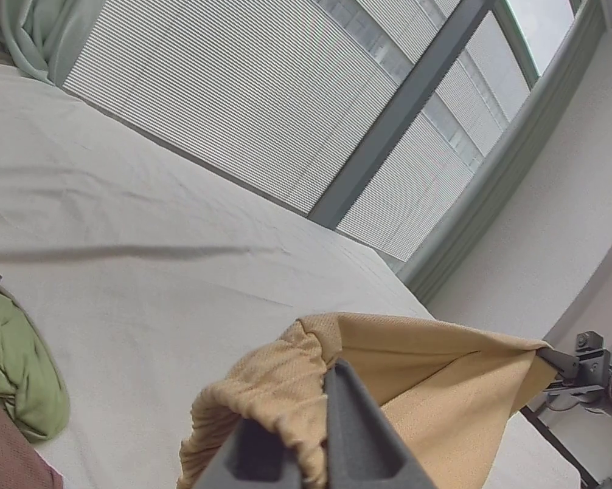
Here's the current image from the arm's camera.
- How far back from the lens is point (95, 142)? Roughly is fine. Spell it out.
- Six hundred ninety-three millimetres.
- How far back from the lens is point (485, 121)? Roughly is fine. Spell it out.
- One thousand six hundred seventy-eight millimetres.
- How far back from the lens is point (223, 16)? Roughly is fine. Spell it out.
- Nine hundred twenty-four millimetres.
- How far back from the lens is point (376, 215)? Roughly is fine. Spell it out.
- One thousand seven hundred eighteen millimetres.
- How far back from the lens is point (300, 20)? Roughly is fine. Spell it out.
- One thousand forty-four millimetres.
- How far back from the lens is point (101, 239)? Roughly is fine. Spell it out.
- Four hundred sixty millimetres.
- What's the depth to point (310, 134)? Roughly is fine. Spell it out.
- One thousand three hundred seventy-nine millimetres.
